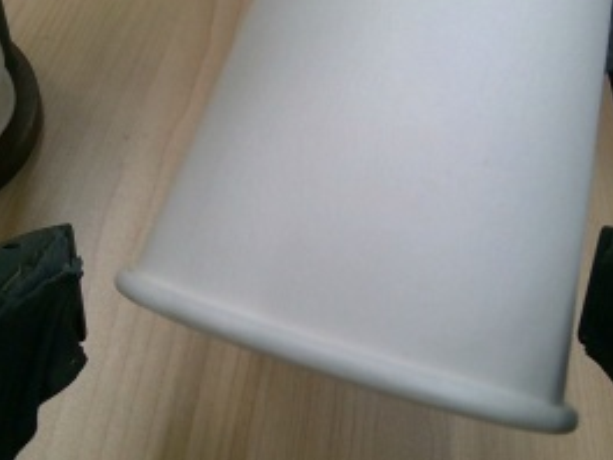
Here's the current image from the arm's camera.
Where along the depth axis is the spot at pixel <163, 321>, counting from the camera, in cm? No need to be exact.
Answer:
18 centimeters
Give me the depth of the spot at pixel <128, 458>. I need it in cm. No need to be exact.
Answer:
16 centimeters
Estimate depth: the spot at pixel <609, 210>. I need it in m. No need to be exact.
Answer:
0.26 meters
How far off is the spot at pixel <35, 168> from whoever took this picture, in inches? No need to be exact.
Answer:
8 inches
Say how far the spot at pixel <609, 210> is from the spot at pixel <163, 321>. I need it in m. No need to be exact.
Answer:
0.23 meters
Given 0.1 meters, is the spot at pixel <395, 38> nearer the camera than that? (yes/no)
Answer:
Yes
